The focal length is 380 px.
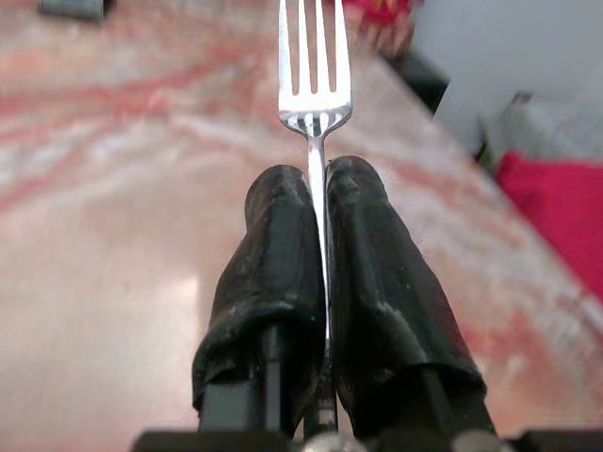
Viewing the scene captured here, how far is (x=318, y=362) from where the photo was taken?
0.07m

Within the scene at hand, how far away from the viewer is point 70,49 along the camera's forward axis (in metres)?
0.34

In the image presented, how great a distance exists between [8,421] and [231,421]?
4.66 inches

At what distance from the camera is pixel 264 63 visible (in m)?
0.39

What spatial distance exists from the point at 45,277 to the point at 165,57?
10.31 inches

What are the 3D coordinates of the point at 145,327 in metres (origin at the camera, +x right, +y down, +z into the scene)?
(-0.067, 0.045, 0.162)

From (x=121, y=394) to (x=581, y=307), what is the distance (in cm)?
25.3

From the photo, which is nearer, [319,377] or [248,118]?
[319,377]

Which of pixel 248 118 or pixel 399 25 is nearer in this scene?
pixel 248 118

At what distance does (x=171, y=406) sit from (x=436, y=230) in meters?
0.19

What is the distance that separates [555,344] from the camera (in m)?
0.20

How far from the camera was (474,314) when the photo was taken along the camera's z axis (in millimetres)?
204

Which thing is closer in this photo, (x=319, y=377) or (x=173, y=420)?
(x=319, y=377)

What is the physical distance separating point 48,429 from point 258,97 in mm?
280

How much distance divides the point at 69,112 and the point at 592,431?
1.033 ft

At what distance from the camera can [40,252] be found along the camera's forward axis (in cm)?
18.0

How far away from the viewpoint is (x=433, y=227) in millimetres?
250

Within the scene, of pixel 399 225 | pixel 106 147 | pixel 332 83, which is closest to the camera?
pixel 399 225

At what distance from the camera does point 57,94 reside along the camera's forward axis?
0.28m

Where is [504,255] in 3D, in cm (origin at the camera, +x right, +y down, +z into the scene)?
(13.3, 2.2, 24.5)

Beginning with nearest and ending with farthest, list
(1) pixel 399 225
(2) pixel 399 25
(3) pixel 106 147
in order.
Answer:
(1) pixel 399 225 < (3) pixel 106 147 < (2) pixel 399 25

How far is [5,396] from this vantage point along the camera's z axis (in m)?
0.13

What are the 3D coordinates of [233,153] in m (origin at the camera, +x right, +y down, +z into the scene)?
(-0.047, -0.048, 0.265)
